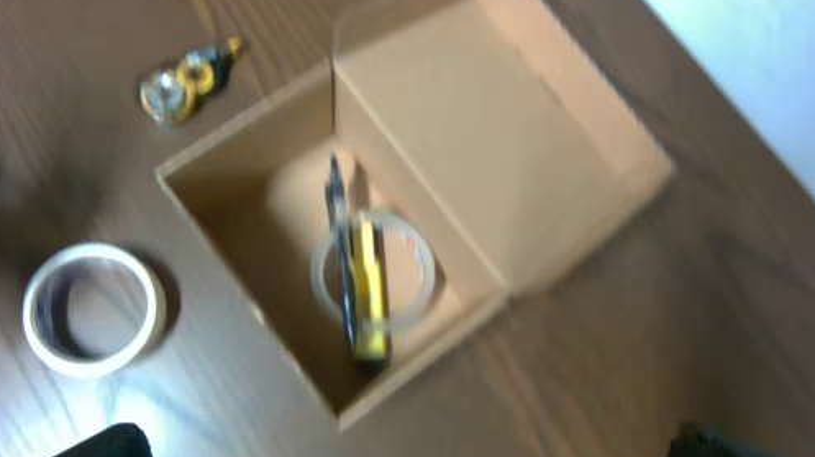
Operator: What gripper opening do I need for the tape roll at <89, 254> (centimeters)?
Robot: About 9.4 cm.
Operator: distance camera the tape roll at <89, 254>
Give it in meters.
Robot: About 0.389 m.
